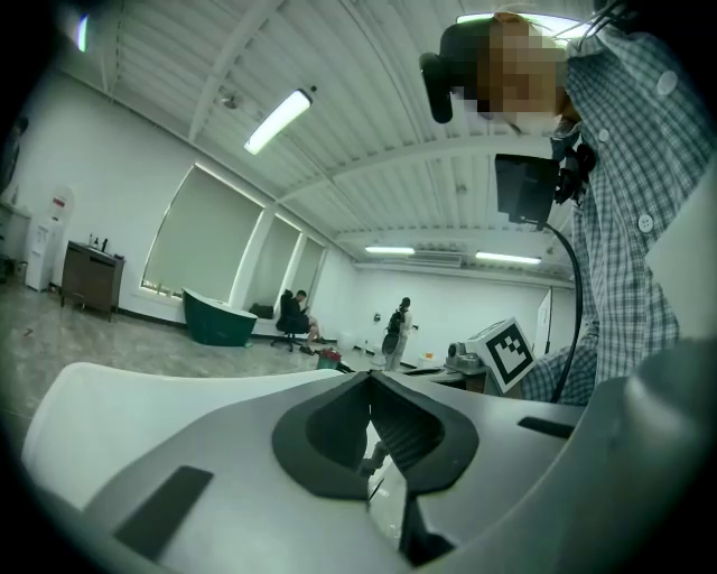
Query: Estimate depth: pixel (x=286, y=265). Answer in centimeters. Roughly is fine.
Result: 377 centimeters
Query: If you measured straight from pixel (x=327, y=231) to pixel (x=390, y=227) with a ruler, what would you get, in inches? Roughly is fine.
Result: 65 inches
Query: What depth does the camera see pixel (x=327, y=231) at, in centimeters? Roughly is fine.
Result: 424 centimeters
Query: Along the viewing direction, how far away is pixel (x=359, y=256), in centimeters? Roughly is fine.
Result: 539 centimeters
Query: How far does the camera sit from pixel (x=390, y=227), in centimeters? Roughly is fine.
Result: 367 centimeters
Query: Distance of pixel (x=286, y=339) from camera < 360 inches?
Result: yes
